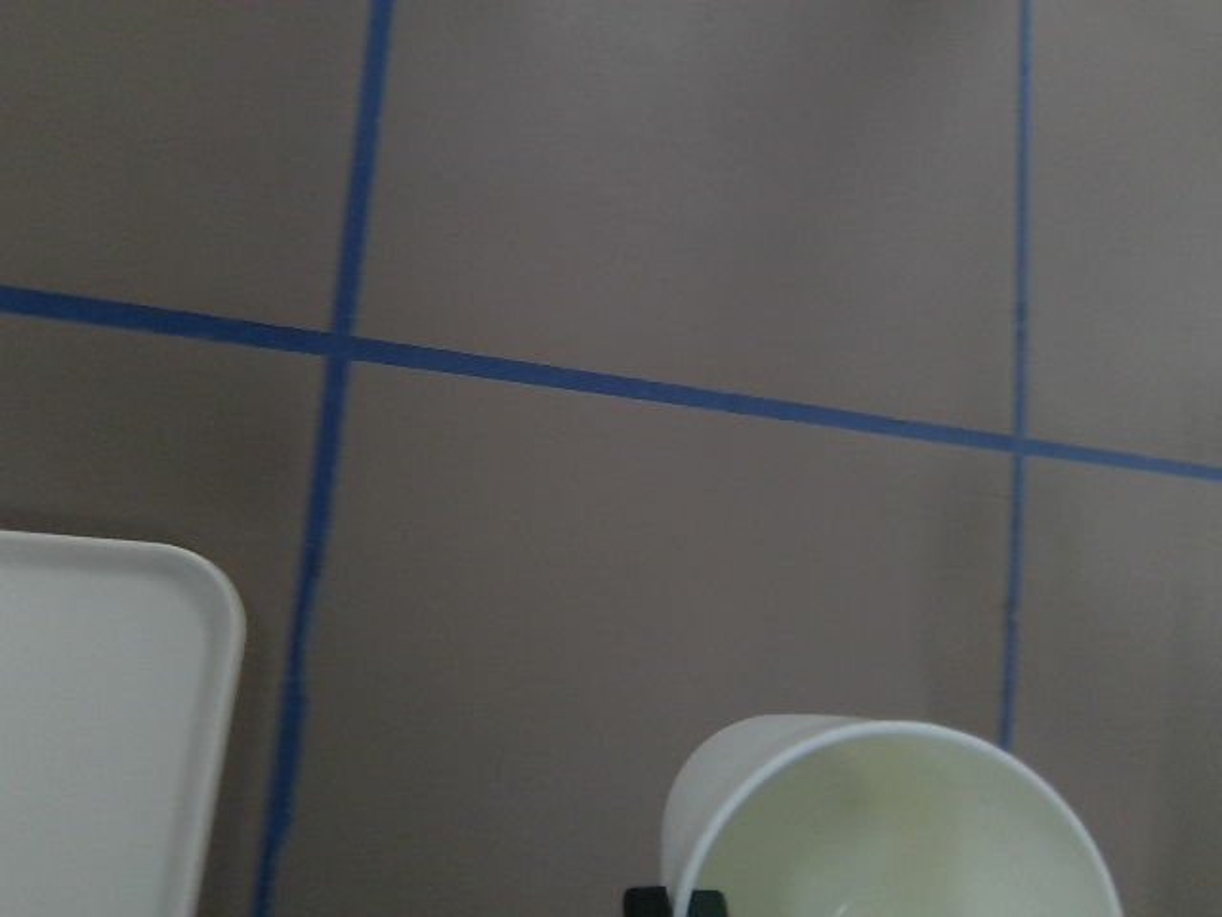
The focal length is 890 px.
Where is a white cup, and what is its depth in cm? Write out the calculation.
Pixel: (833, 851)
Edges: (665, 815), (1074, 815)
Size in pixels = 1074 - 665 = 409 px
Real size ≈ 10.2 cm
Distance = focal length × real size / size in pixels = 890 × 10.2 / 409 = 22.2 cm
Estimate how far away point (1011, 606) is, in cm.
52.6
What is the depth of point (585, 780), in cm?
40.4
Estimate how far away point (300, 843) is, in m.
0.351
